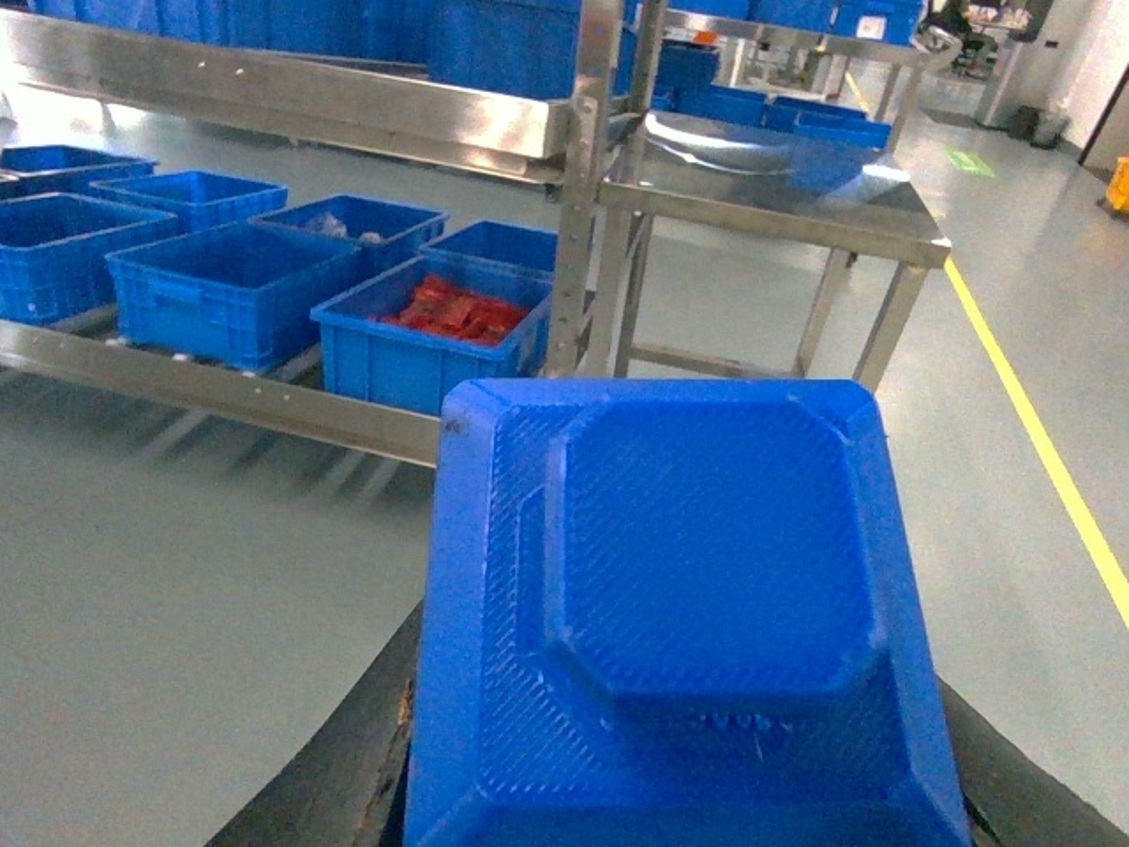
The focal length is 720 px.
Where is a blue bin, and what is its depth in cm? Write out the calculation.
Position in the image: (597, 590)
Edges: (426, 613), (919, 613)
Size in the image = 919 - 426 = 493 px
Actual size ~ 4.6 cm
Depth = focal length * actual size / size in the image = 720 * 4.6 / 493 = 6.7 cm
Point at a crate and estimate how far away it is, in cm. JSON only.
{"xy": [73, 281], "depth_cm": 140.1}
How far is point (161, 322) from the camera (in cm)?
134.8
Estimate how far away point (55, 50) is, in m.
1.016
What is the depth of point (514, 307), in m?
1.532
